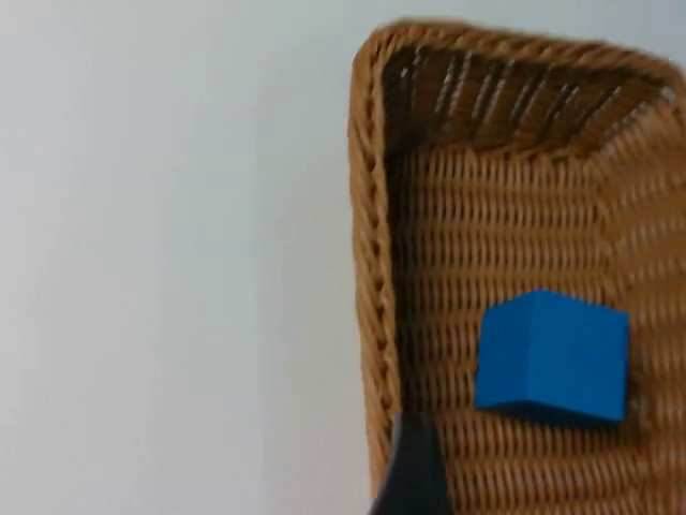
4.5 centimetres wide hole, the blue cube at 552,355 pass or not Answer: no
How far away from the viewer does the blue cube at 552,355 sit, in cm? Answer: 30.4 centimetres
